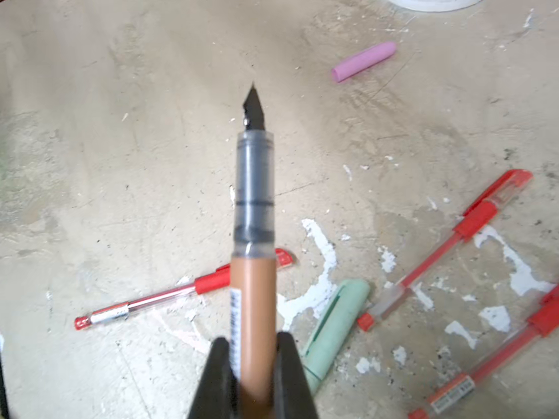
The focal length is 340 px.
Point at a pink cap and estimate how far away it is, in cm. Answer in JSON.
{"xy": [371, 55], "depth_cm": 28.4}
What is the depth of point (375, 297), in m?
0.21
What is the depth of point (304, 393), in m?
0.07
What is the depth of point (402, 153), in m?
0.25
